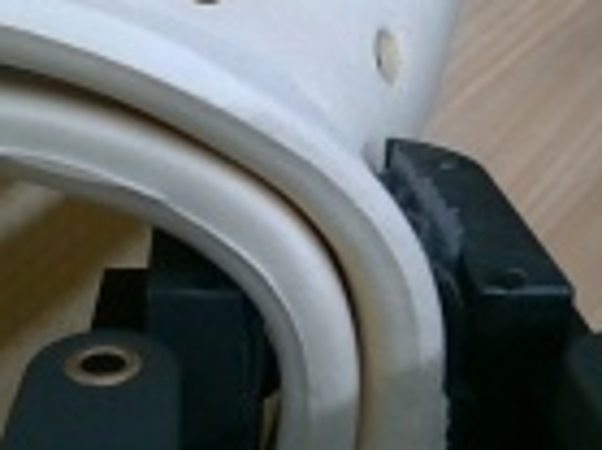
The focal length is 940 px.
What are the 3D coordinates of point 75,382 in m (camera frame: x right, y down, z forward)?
(-0.017, 0.012, 0.071)

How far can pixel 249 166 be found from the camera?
79 millimetres

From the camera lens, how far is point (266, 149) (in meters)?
0.077

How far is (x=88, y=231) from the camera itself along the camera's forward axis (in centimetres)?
21.2

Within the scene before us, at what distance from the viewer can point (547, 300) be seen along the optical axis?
0.082 m

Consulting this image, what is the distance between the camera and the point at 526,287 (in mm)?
82

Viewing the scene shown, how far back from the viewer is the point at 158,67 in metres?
0.074

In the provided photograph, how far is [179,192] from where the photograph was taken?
0.078 m

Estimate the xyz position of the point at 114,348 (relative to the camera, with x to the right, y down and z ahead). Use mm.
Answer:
(-15, 10, 75)

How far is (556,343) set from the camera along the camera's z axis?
0.083 metres

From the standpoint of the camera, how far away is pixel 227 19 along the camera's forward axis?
0.308 feet

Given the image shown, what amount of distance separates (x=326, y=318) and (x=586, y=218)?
0.201 m

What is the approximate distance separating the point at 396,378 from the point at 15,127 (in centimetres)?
3.9

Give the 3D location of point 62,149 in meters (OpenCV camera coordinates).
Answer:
(-0.020, -0.006, 0.076)
